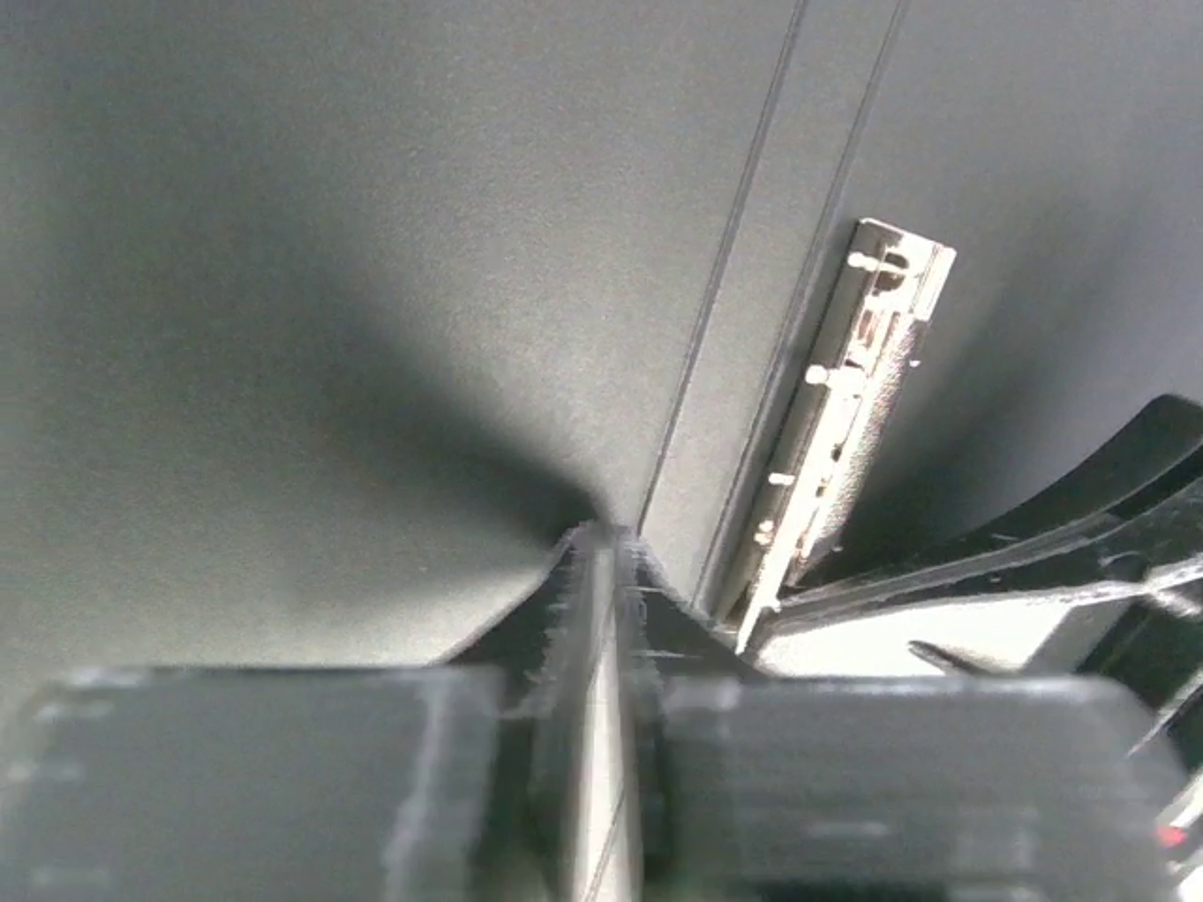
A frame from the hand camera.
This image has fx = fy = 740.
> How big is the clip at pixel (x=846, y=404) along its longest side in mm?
85 mm
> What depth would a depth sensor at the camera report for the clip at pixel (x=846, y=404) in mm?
154 mm
